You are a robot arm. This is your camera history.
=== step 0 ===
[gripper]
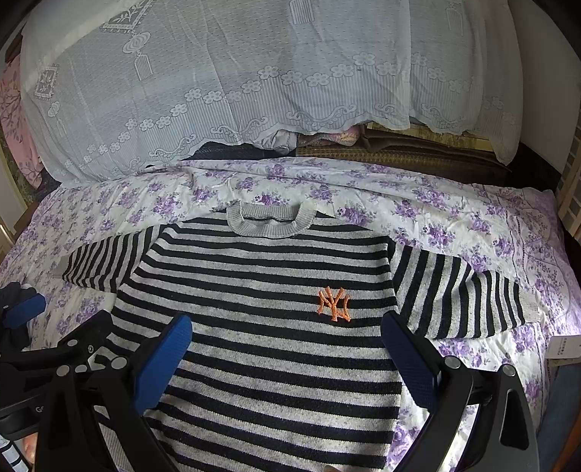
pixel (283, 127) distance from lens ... 56.1 cm
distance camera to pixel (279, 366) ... 22.9 cm
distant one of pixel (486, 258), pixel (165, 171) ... pixel (165, 171)
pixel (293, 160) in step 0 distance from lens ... 52.1 cm
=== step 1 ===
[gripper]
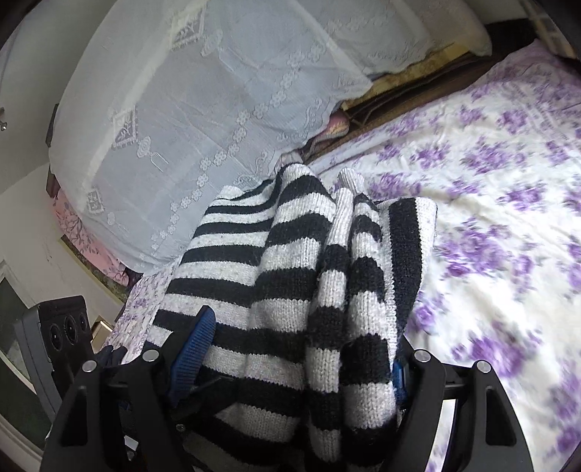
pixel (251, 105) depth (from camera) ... 57.0 cm
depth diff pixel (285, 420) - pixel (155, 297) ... -66.6 cm
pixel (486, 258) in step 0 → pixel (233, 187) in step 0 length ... 52.5 cm
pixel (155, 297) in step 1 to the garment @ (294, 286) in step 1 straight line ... 84.1 cm
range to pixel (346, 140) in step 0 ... 57.5 cm
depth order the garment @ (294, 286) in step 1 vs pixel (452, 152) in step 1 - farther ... pixel (452, 152) in step 1
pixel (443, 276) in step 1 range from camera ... 16.0 cm
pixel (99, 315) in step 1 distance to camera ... 130.3 cm
